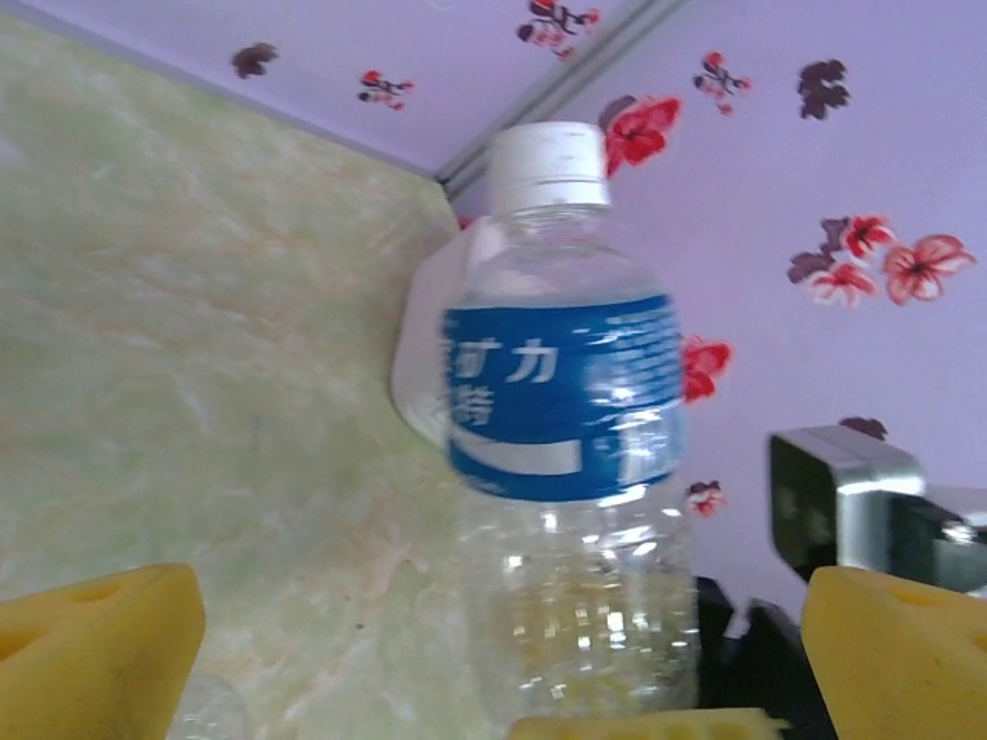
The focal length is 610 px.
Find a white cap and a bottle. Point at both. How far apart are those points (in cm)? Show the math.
White cap: at (549, 162), depth ≈ 15.0 cm
Bottle: at (560, 330), depth ≈ 13.7 cm
Difference across the image ≈ 4.2 cm
Depth difference = 15.0 - 13.7 = 1.3 cm
Distance = √(difference across the image² + depth difference²) = √(4.2² + 1.3²) = 4.4 cm
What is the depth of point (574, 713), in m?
0.15
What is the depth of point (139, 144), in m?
0.41
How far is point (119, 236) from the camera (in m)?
0.37
